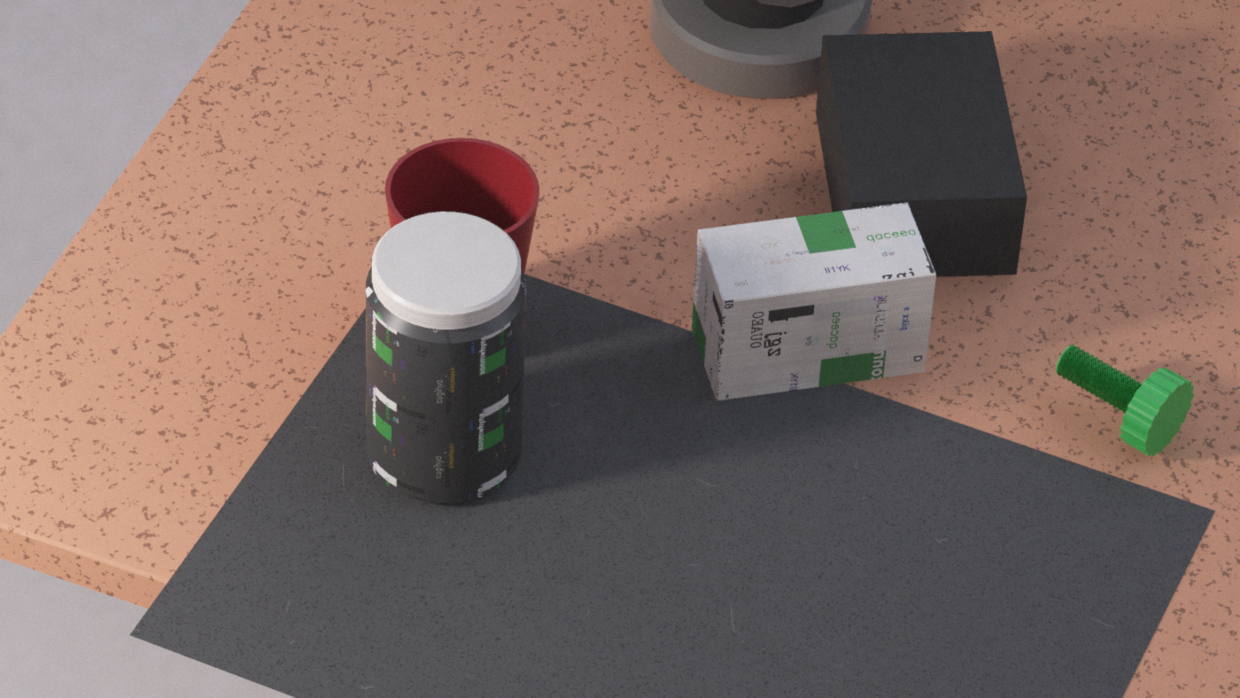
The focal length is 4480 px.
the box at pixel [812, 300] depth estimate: 2.50 meters.
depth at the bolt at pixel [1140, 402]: 2.49 meters.
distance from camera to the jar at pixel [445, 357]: 2.39 meters.
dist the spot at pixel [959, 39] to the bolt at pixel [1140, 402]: 0.29 meters.
